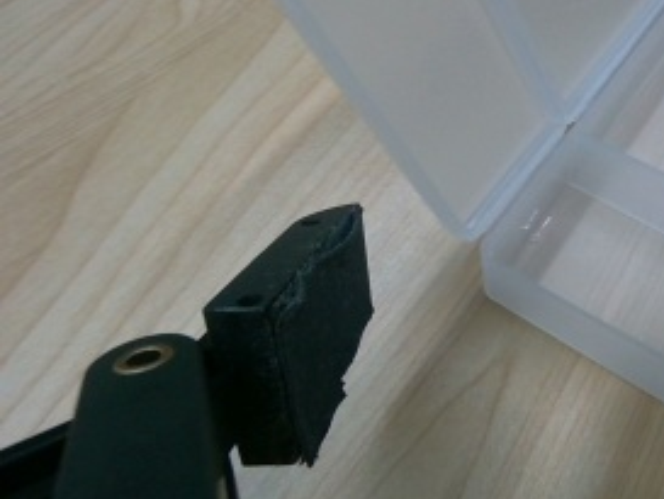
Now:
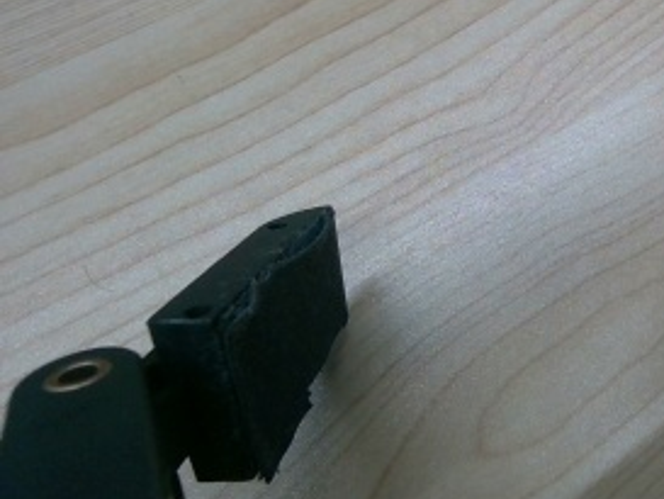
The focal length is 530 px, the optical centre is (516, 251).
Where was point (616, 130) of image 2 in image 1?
out of view
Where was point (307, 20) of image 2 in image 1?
out of view
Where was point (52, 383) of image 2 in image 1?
on the gripper
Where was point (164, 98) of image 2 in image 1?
out of view
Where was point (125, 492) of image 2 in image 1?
on the gripper
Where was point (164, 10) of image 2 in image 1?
out of view
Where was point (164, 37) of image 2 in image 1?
out of view
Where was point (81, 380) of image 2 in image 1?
on the gripper
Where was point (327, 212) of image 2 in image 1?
on the gripper
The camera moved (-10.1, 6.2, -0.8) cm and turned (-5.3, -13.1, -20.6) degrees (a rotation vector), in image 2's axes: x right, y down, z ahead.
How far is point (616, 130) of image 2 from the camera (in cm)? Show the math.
In image 1: out of view, so can't triangulate
Depth ≈ 11.9 cm
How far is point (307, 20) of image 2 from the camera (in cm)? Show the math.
In image 1: out of view, so can't triangulate
Depth ≈ 13.1 cm
